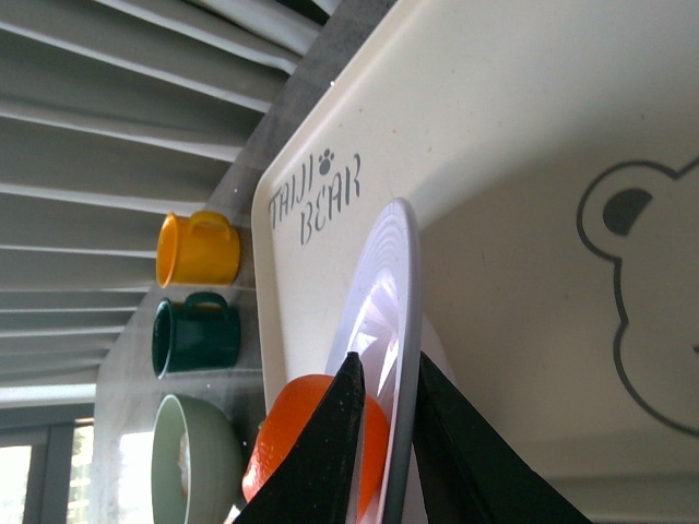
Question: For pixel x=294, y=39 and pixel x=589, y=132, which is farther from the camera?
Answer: Pixel x=294, y=39

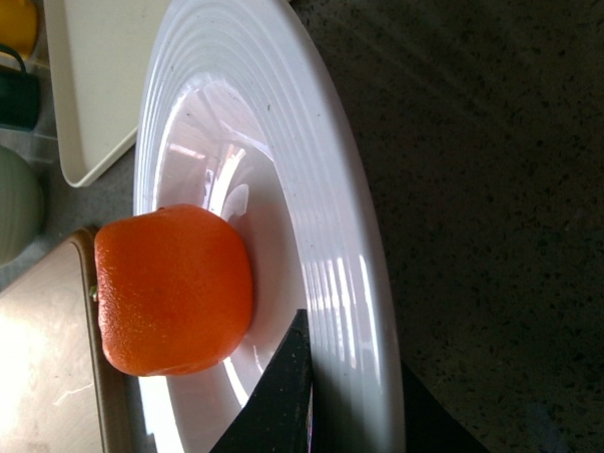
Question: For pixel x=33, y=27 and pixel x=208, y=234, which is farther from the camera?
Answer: Pixel x=33, y=27

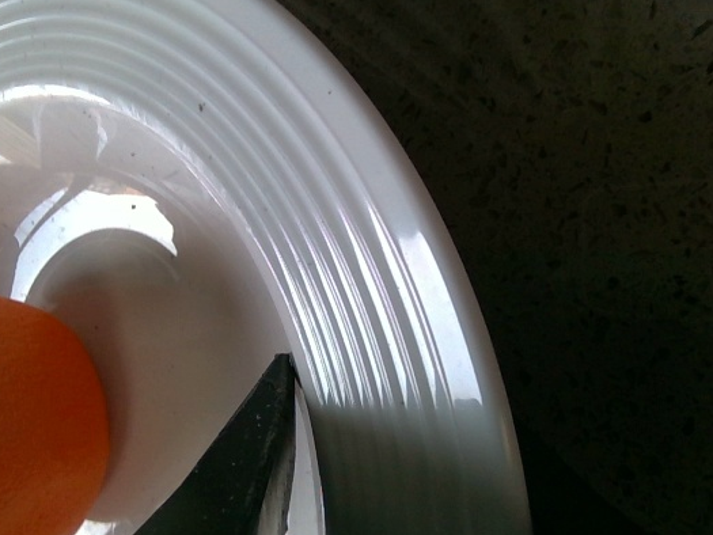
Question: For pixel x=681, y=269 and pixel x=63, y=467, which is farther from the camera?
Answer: Pixel x=63, y=467

